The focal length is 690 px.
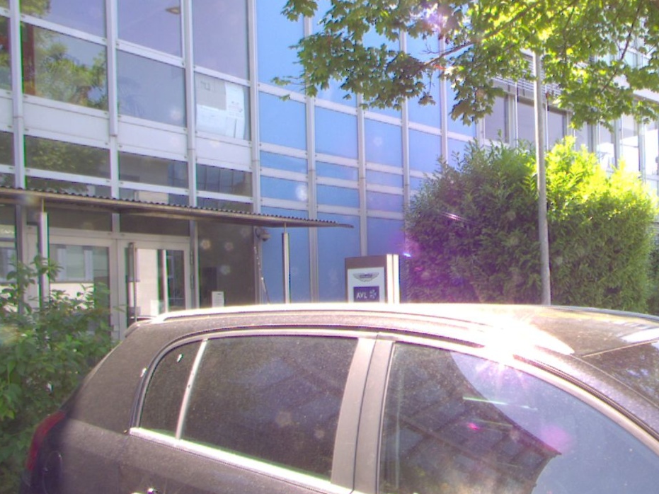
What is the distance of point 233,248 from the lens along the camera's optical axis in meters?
12.4

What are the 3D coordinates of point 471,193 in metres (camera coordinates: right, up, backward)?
(2.30, 0.83, -11.06)

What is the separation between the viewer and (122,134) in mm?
10491

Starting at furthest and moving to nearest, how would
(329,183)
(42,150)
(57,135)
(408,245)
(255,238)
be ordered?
(408,245), (329,183), (255,238), (42,150), (57,135)

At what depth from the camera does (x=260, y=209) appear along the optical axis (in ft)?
39.3

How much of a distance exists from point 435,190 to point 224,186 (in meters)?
3.65

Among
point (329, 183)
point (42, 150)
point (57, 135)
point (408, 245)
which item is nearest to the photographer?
point (57, 135)

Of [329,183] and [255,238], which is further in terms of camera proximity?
[329,183]

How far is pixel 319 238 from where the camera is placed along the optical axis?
1289 cm

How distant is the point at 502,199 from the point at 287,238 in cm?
385

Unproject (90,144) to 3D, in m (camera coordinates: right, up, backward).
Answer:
(-3.11, 1.30, -10.16)

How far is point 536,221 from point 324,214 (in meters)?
4.13

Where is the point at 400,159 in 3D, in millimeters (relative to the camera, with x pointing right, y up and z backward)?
(1478, 1710, -14320)

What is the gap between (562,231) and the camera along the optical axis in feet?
33.6

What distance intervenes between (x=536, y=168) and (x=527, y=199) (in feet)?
1.87

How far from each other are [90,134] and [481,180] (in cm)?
578

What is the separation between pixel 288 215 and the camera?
12.4 meters

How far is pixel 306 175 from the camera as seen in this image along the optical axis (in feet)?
41.9

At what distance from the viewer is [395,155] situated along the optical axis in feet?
46.8

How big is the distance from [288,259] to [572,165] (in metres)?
5.00

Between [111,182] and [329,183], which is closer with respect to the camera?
[111,182]

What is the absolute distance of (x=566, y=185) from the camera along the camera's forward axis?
414 inches
